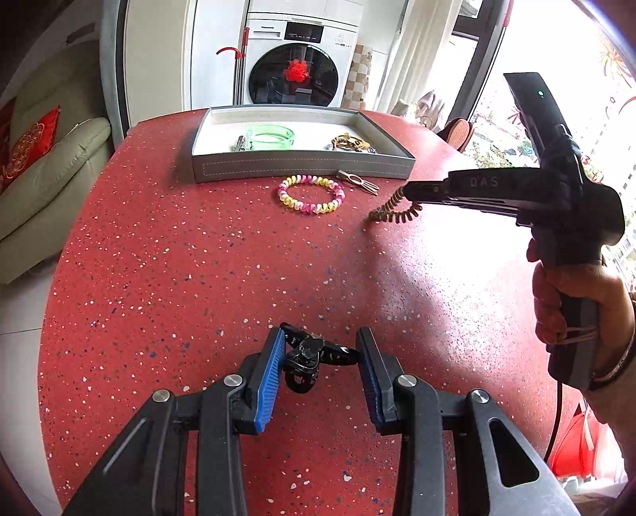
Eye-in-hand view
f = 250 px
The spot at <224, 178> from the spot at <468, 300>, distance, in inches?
11.5 inches
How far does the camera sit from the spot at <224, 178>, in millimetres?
251 millimetres
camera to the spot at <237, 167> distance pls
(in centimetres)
24.6 centimetres
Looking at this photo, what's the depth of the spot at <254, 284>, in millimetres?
180 millimetres
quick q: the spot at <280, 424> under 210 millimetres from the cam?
yes
